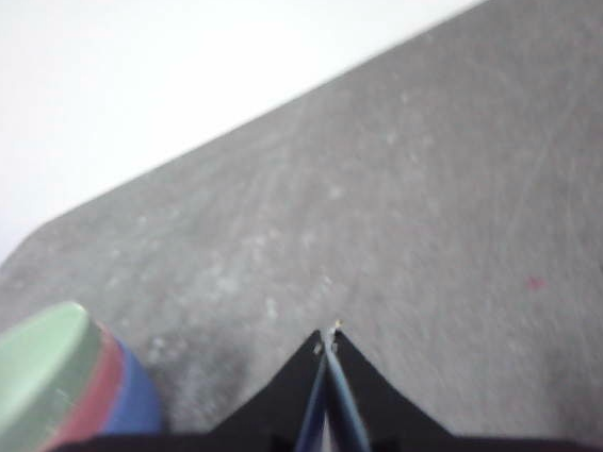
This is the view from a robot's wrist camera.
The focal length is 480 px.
### Tell me which way, left or right, the TCP should go for the blue bowl seen at x=134, y=411.
a: right b: left
b

### What forward advance puts the fingertips level with the blue bowl seen at x=134, y=411?
a: 118 mm b: 19 mm c: 65 mm d: 35 mm
a

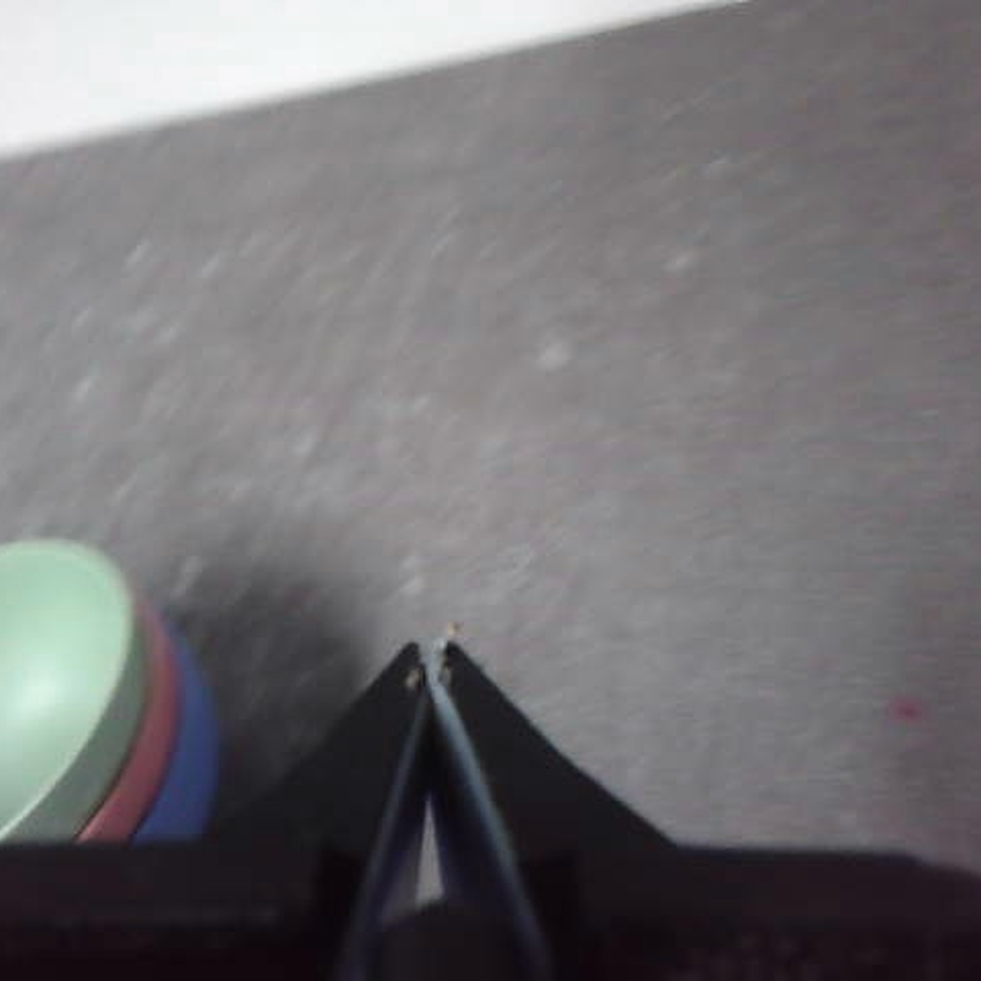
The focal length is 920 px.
### Tell me which way, left or right, the TCP should go for the blue bowl seen at x=180, y=808.
a: right b: left
b

### What forward advance puts the fingertips level with the blue bowl seen at x=180, y=808?
a: 135 mm b: 410 mm c: 284 mm d: 196 mm
a

